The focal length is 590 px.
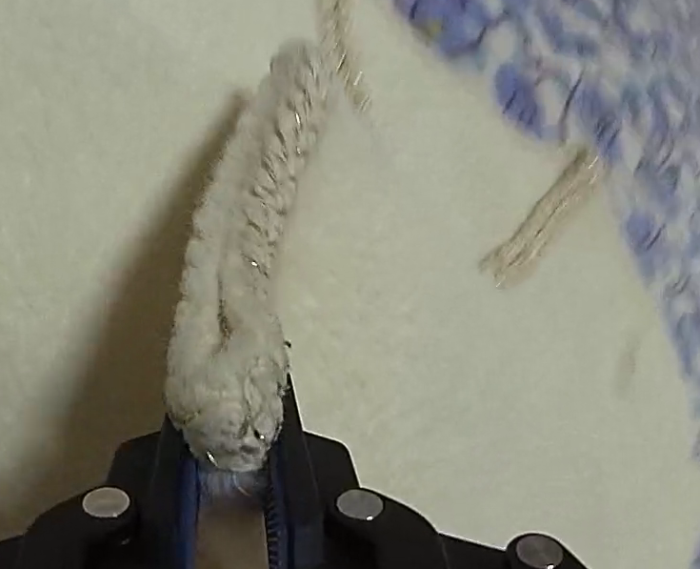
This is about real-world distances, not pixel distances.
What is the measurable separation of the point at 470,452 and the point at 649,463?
173 mm

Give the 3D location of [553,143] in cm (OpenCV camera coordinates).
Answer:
(12.0, -7.7, 31.7)

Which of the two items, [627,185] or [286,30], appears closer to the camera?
[286,30]

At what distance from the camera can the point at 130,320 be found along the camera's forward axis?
0.149 m

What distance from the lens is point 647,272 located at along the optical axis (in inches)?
14.72

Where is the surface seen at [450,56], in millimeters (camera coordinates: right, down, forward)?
(55, -113, 281)

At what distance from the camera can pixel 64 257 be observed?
140 millimetres

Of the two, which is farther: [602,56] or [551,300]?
[602,56]

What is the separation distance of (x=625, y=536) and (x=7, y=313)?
0.330m

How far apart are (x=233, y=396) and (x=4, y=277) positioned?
77 mm

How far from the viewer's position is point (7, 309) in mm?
129

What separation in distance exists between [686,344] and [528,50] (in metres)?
0.254

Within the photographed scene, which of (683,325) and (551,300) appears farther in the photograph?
(683,325)

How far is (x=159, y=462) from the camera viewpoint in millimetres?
85

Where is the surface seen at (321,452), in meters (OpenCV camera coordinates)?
(-0.004, 0.028, 0.094)

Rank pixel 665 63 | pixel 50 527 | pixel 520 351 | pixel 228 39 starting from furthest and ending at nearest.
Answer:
pixel 665 63 → pixel 520 351 → pixel 228 39 → pixel 50 527

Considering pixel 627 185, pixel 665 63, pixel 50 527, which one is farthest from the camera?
pixel 665 63

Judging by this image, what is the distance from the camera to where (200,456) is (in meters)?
0.094

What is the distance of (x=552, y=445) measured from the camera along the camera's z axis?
0.859ft

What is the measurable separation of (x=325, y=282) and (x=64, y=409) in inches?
3.62

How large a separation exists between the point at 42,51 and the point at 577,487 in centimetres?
29.7

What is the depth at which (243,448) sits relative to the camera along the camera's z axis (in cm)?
9.7

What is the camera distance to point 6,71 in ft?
0.446
